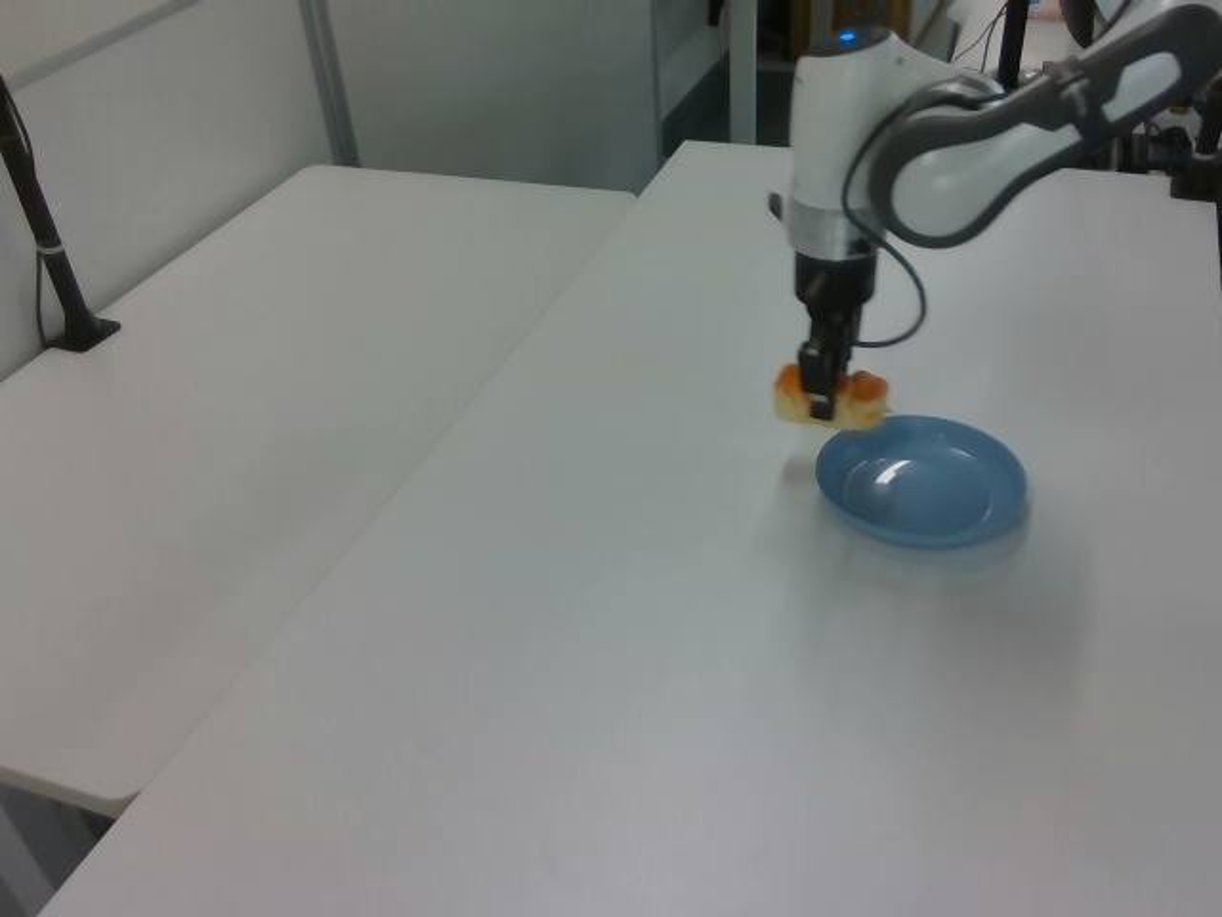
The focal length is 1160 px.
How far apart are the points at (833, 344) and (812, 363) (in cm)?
3.6
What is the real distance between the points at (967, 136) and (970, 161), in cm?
1.8
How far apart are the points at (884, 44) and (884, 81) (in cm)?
2.7
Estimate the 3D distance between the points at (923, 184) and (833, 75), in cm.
13.1
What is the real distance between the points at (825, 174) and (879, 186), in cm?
9.0
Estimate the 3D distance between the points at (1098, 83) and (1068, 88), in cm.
2.0
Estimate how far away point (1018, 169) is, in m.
0.845
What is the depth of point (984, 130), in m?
0.838
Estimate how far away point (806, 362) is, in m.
1.057
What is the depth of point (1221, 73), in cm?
80.7
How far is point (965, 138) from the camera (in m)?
0.843
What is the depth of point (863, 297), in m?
1.045
